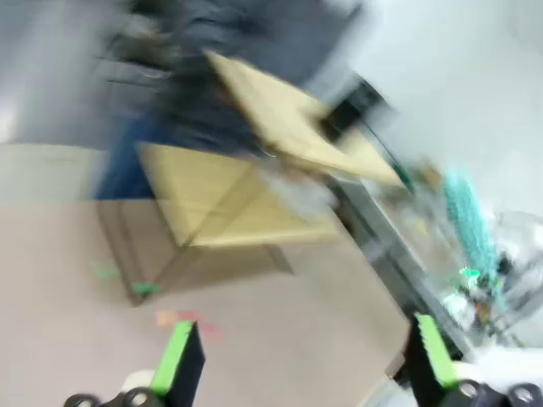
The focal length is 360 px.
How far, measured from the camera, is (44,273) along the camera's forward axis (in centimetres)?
49.2

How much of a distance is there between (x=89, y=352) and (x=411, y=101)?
2.985m

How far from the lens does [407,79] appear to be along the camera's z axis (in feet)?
8.793

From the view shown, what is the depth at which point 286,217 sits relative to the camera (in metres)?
0.694

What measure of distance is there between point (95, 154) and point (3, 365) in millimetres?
2038

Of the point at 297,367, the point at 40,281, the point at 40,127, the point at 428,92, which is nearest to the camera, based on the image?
the point at 40,281

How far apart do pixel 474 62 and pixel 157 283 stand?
3027 mm

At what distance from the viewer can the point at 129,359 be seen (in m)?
0.488

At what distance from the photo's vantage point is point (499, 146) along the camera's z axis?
250.3cm

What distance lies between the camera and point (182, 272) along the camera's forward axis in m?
0.684

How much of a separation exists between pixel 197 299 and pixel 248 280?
15.6 cm

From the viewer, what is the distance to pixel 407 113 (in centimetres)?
291.8

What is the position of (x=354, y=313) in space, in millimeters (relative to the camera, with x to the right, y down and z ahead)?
(228, 300, 955)

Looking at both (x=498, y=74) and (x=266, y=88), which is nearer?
(x=266, y=88)

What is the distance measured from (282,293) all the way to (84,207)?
0.474 metres

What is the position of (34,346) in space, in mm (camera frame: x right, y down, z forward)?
(-330, 190, 405)

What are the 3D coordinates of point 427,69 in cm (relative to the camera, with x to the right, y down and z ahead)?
(123.6, -110.2, 263.7)

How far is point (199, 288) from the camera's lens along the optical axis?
0.683m

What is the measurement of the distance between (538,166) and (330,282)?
2358 mm

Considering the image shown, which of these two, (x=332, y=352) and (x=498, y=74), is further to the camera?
(x=498, y=74)

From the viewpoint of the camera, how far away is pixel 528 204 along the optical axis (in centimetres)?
235.0

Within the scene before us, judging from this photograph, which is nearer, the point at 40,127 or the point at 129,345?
the point at 129,345

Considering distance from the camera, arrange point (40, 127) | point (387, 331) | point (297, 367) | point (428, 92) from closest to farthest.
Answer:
point (297, 367) < point (387, 331) < point (40, 127) < point (428, 92)
